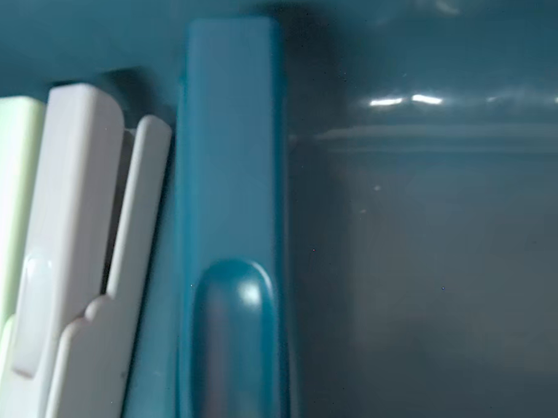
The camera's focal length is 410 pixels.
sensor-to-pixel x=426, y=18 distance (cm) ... 9.4
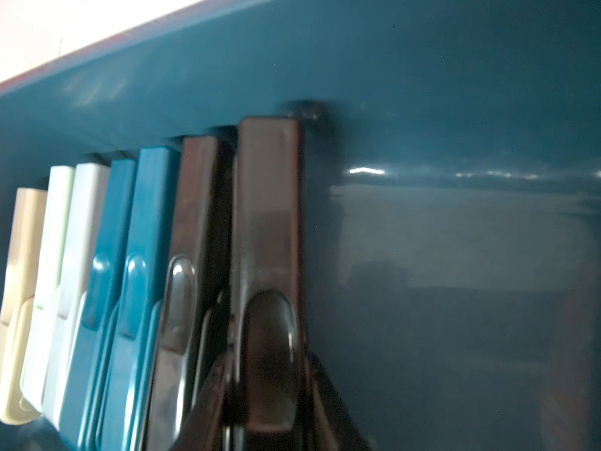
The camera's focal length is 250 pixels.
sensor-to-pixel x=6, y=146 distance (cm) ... 13.0
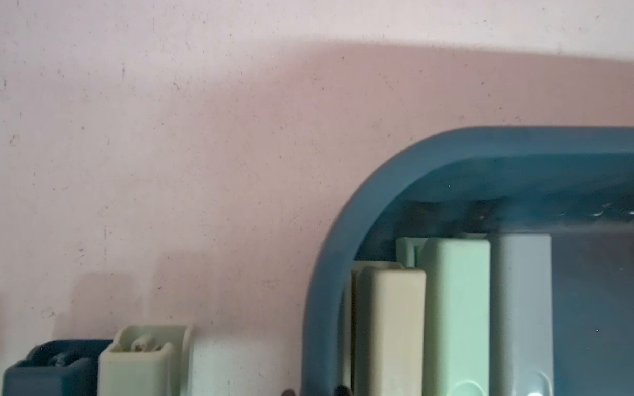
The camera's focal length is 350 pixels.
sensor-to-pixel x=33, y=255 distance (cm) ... 12.8
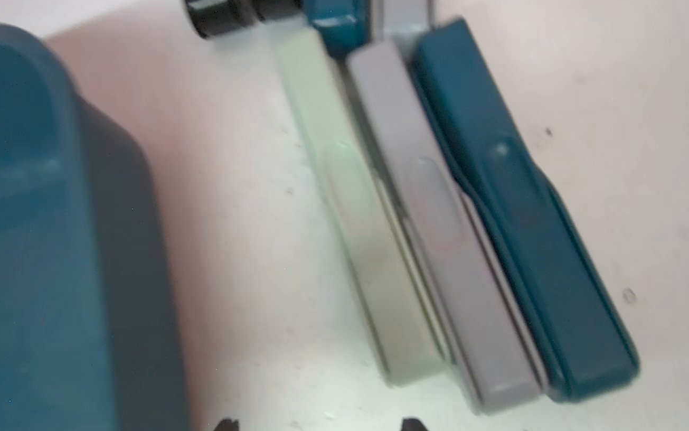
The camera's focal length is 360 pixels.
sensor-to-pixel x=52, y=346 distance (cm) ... 17.9
